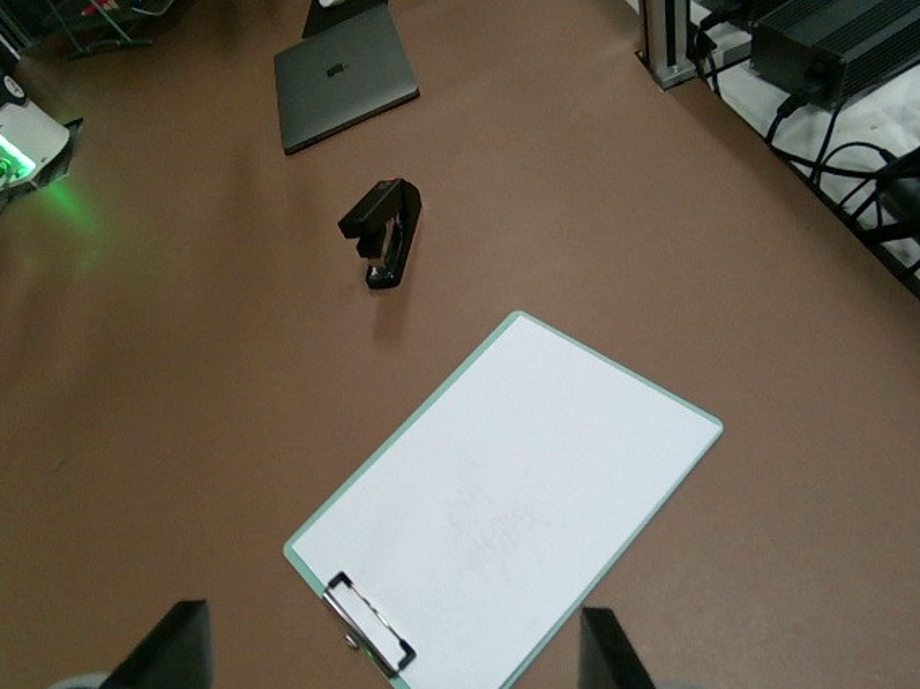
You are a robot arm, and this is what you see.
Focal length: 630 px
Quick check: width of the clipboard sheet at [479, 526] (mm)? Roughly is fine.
279
